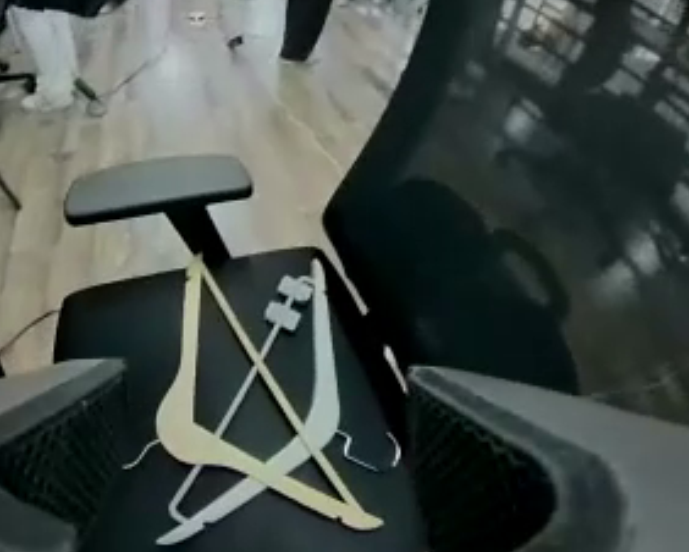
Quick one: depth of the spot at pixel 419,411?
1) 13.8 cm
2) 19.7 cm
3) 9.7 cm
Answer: 3) 9.7 cm
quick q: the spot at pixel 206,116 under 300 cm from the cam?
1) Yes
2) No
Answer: 1) Yes
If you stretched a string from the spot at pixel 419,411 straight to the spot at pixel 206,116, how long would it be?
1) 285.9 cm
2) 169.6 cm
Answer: 2) 169.6 cm
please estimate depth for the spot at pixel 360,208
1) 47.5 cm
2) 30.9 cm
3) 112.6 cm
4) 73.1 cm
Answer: 1) 47.5 cm
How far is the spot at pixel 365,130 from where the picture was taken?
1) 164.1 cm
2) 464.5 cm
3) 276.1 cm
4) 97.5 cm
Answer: 1) 164.1 cm
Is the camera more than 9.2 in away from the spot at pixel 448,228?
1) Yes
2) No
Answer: 1) Yes
